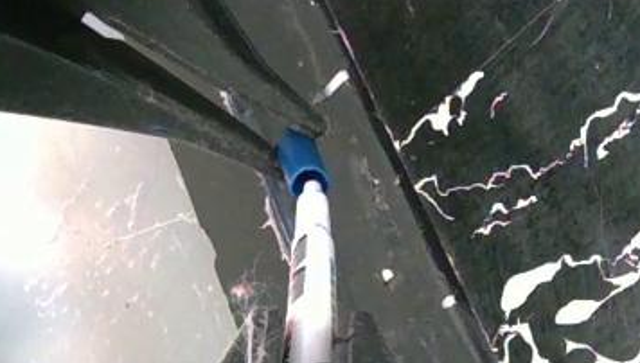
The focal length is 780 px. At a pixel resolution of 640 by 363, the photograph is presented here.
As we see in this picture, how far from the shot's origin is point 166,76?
20.9 cm

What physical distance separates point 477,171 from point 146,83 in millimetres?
111

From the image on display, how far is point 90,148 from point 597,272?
0.324 meters

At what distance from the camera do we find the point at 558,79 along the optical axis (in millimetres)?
230

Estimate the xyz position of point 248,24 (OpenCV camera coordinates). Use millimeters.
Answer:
(-30, -68, 347)

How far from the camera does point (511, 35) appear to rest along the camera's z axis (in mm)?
242

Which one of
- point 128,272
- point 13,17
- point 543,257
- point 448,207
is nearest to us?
point 13,17

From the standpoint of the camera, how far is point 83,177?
0.472 m

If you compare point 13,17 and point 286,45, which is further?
point 286,45

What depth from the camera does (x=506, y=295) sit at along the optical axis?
0.246 meters

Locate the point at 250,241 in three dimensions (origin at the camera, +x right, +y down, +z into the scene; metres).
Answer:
(-0.030, 0.027, 0.346)

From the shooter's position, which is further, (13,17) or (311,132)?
(311,132)

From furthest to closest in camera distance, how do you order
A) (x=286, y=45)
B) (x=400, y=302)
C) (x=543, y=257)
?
(x=286, y=45)
(x=400, y=302)
(x=543, y=257)

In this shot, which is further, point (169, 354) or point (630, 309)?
point (169, 354)

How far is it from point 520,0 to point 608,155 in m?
0.056

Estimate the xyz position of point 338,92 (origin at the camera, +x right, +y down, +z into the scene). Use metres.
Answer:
(0.008, -0.034, 0.305)

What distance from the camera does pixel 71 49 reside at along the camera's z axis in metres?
0.185

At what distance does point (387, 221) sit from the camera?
0.288m

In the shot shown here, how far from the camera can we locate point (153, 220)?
41.0 centimetres

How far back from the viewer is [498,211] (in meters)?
0.247

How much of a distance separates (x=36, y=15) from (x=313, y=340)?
10.5cm

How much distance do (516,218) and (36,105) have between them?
14.3cm

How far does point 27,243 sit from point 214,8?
0.389 meters
